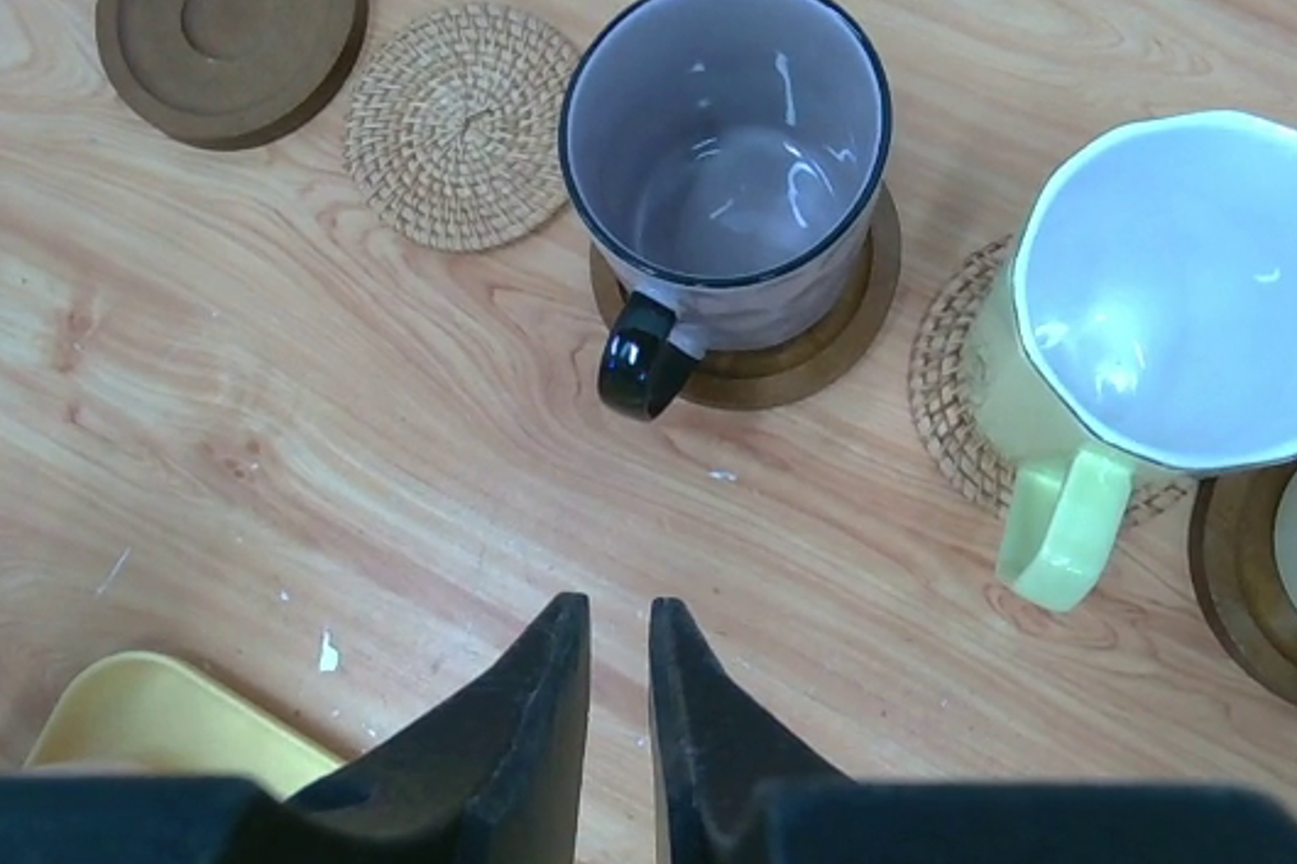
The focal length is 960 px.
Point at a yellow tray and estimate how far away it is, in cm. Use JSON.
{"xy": [145, 711], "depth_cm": 35.3}
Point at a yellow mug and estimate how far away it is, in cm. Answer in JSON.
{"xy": [1190, 312], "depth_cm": 28.1}
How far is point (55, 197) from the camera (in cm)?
38.3
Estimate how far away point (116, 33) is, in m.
0.375
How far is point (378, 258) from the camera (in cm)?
36.4
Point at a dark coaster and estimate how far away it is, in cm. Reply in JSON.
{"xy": [228, 13], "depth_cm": 37.5}
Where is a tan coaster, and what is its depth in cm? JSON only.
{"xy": [456, 108], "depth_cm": 36.1}
